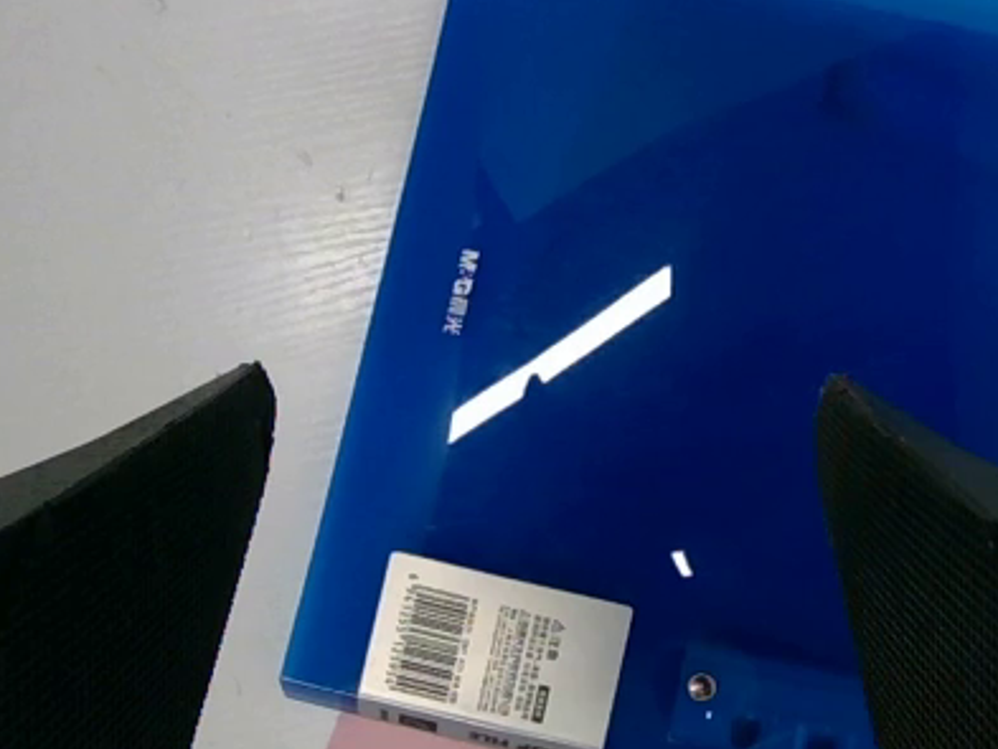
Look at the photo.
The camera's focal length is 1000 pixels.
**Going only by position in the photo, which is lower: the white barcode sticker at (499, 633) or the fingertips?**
the white barcode sticker at (499, 633)

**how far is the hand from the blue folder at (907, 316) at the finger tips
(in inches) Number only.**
6.8

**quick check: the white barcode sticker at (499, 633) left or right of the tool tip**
left

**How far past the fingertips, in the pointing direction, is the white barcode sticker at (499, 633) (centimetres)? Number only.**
1.7

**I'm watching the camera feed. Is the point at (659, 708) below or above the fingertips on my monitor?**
below

